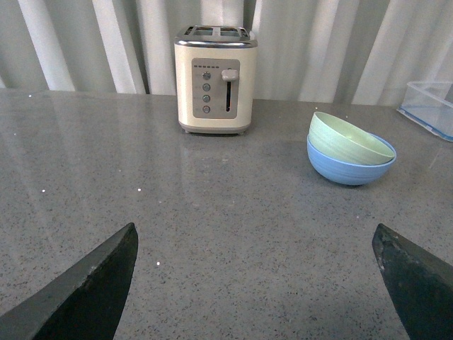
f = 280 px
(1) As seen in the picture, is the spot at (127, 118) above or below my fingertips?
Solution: Above.
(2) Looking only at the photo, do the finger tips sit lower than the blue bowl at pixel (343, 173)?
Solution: Yes.
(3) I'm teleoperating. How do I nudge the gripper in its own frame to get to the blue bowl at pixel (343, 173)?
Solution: 16.4 centimetres to the right, then 13.6 centimetres down, then 28.1 centimetres forward.
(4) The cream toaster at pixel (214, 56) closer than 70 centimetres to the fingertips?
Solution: Yes.
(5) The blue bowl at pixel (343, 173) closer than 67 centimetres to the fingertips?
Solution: Yes.
